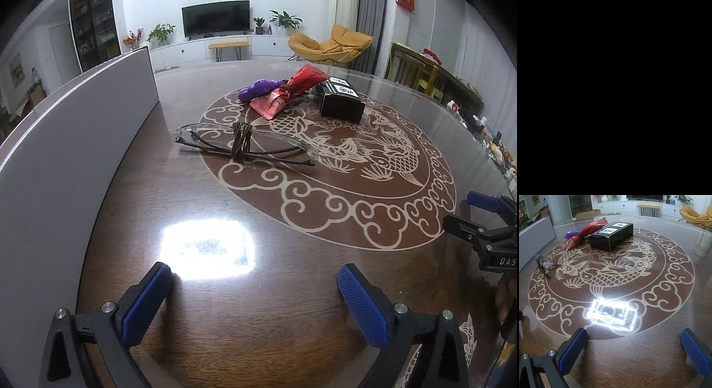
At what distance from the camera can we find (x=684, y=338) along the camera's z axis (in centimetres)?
8.3

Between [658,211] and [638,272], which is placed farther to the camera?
[658,211]

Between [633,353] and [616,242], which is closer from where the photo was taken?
[633,353]

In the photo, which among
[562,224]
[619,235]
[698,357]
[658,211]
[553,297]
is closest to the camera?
[698,357]

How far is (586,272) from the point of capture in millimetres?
174

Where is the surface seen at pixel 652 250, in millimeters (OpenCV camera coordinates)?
(70, -81, 195)

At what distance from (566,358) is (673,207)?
9.117 feet

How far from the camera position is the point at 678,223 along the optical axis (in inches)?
12.89

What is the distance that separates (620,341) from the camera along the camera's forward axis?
0.330 feet

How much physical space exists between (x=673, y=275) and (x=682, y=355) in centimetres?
11.1

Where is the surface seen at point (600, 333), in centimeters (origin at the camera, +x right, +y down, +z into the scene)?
(-1.6, 4.3, 10.8)

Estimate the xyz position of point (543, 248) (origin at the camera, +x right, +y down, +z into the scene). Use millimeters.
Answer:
(-264, -153, 313)

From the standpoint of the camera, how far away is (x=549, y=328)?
0.12 meters

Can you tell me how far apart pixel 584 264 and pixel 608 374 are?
17.1 centimetres

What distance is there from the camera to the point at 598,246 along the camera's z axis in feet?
0.69

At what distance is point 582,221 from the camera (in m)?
0.44

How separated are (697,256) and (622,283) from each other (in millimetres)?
168

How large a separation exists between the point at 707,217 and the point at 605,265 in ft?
5.96

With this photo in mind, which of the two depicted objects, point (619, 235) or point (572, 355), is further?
point (619, 235)

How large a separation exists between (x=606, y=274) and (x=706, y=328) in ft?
0.50

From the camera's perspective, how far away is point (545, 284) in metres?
0.18

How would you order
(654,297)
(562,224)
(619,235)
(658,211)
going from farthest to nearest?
(658,211), (562,224), (619,235), (654,297)

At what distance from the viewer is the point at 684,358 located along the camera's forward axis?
76mm
